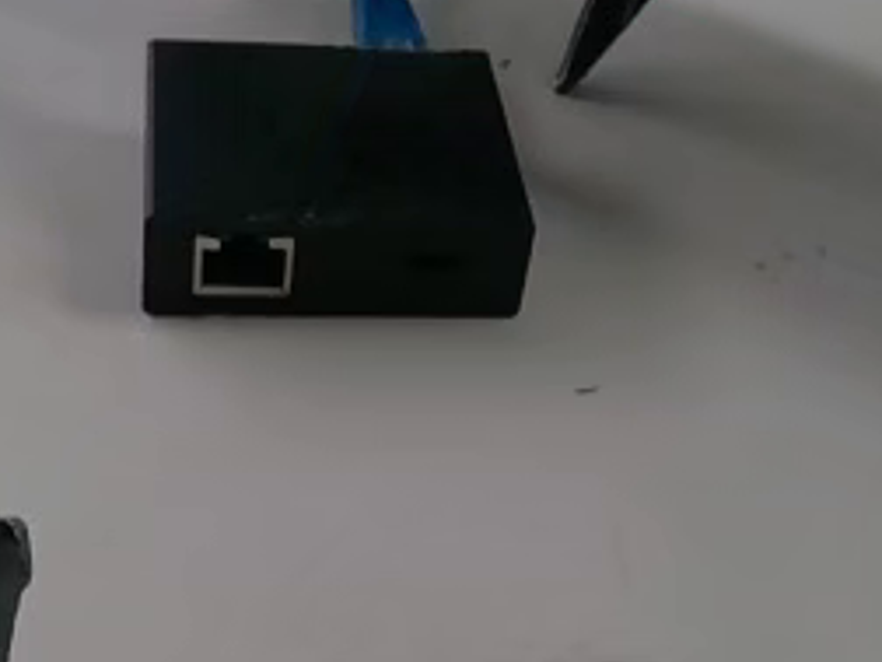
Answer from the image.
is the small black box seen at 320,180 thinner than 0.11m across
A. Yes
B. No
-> A.
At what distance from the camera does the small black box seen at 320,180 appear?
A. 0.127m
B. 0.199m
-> B.
